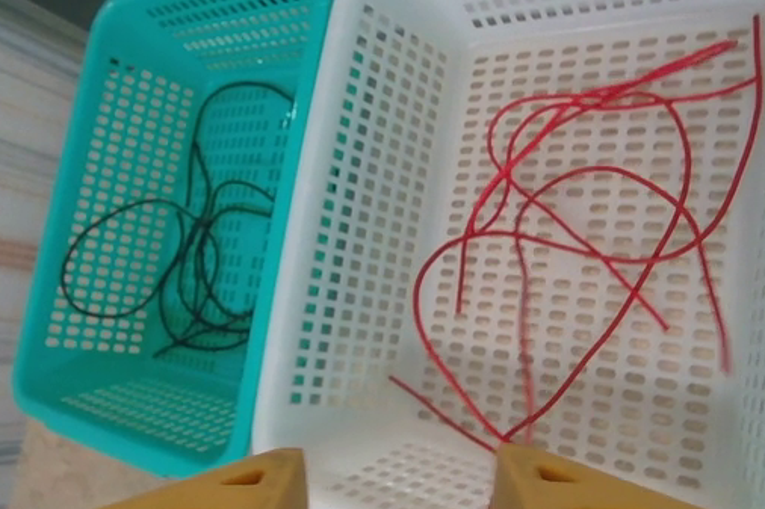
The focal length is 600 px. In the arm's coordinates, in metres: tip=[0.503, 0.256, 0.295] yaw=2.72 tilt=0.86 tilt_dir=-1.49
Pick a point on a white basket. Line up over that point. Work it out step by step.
White basket: at (472, 6)
Spot straight below the gripper: (650, 434)
Error right in the image ≈ -0.079 m
Error up in the image ≈ 0.274 m
Image right, in the arm's axes = (cos(yaw), sin(yaw)) = (cos(2.72), sin(2.72)) = (-0.912, 0.409)
Image up, in the arm's axes = (-sin(yaw), cos(yaw)) = (-0.409, -0.912)
Move = error right × image right + error up × image up = -0.079 × (-0.912, 0.409) + 0.274 × (-0.409, -0.912) = (-0.040, -0.282) m
Goal = tip + move = (0.503, 0.256) + (-0.040, -0.282) = (0.463, -0.026) m
Length of the move = √((-0.040)² + (-0.282)²) = 0.285 m
Lined up before moving (within 0.02 m)? 0.285 ≥ 0.02, so no
